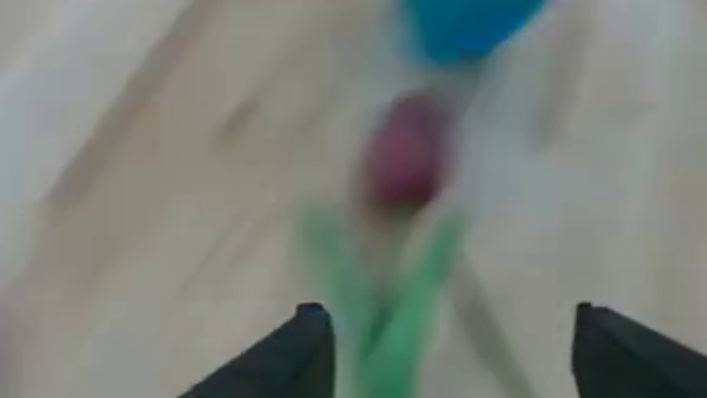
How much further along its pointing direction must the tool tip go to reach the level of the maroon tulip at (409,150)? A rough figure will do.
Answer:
15cm or so.
